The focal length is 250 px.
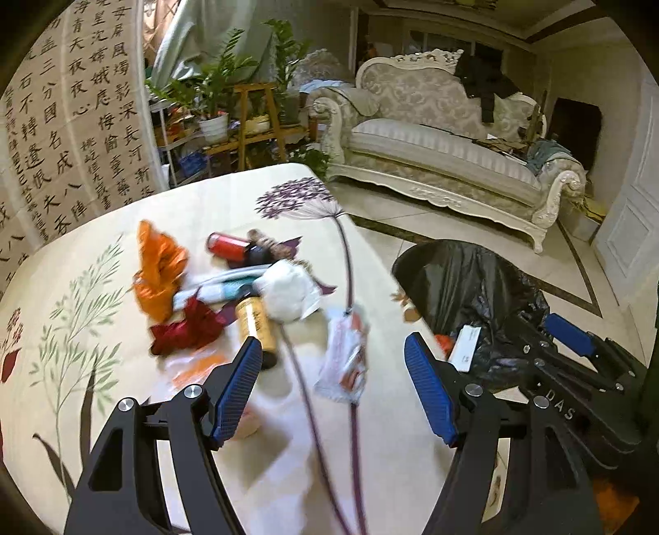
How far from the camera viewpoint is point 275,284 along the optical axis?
0.580 feet

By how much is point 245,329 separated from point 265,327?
0.015 metres

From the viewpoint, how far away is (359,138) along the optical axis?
1.371 m

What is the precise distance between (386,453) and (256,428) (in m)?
0.082

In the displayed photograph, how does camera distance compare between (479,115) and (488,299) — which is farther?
(479,115)

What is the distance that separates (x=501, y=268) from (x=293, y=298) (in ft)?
1.264

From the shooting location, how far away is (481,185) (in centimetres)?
123.8

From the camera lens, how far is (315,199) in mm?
328

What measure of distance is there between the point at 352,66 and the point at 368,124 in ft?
10.768

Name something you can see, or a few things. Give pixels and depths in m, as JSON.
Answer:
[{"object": "dark red foil scrap", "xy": [187, 331], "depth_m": 0.156}, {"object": "flat tube", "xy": [214, 290], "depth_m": 0.202}, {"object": "red can", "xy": [227, 246], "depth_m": 0.232}, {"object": "crumpled orange wrapper", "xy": [159, 273], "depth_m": 0.186}, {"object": "yellow bottle", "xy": [255, 325], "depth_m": 0.167}, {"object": "white paper wad", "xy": [286, 290], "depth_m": 0.179}]

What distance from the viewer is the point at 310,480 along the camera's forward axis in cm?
11.4

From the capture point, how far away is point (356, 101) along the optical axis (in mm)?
1371

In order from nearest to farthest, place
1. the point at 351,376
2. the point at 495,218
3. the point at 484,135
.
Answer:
the point at 351,376, the point at 495,218, the point at 484,135

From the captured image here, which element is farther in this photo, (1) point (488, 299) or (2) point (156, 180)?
(2) point (156, 180)

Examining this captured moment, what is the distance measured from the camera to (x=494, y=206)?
1300mm

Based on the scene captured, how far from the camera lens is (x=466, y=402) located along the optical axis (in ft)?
0.225

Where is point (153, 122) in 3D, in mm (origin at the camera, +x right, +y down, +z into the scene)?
(-905, -780, 852)

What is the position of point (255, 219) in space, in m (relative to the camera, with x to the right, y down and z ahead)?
(-0.095, -0.070, 0.294)
